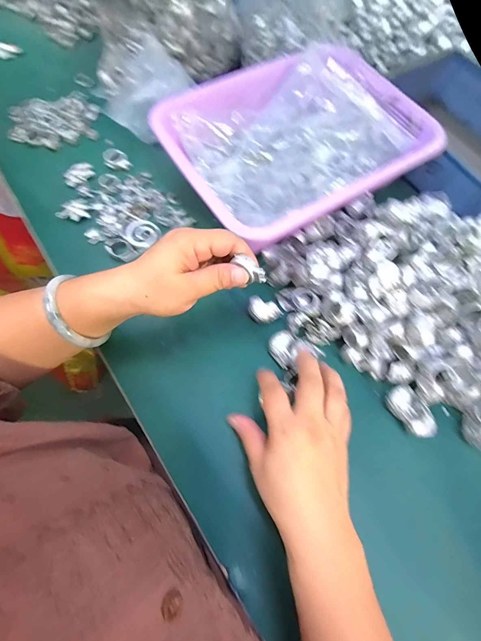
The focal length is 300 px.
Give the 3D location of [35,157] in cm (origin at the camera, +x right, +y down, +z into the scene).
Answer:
(-28.1, -22.4, 40.9)

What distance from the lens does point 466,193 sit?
382mm

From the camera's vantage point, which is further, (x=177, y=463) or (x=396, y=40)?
(x=396, y=40)

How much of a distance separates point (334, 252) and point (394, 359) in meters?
0.132

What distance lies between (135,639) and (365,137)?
49.9 centimetres

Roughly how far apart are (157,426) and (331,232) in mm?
295

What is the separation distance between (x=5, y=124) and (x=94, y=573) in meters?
0.553

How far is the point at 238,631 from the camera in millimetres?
181

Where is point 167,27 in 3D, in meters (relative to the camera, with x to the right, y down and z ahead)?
(-0.091, -0.367, 0.374)

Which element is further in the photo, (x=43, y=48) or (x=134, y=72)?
(x=43, y=48)

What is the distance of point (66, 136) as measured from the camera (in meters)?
0.425

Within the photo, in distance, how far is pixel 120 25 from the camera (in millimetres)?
397

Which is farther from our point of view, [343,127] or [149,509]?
[343,127]

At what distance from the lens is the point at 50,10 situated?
52.0 cm

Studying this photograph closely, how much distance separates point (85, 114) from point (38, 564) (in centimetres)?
53.3

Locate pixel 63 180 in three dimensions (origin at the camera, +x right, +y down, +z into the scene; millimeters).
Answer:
(-236, -187, 398)

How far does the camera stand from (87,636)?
0.451 feet

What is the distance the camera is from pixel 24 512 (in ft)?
0.496

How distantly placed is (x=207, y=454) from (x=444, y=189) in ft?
1.472

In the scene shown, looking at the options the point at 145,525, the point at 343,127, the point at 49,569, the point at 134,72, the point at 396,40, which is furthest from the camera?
the point at 396,40

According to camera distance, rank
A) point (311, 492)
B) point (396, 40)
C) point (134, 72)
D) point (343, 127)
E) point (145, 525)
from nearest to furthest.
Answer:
1. point (145, 525)
2. point (311, 492)
3. point (343, 127)
4. point (134, 72)
5. point (396, 40)

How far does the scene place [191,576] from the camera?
181 mm

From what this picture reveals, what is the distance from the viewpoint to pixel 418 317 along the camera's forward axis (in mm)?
283
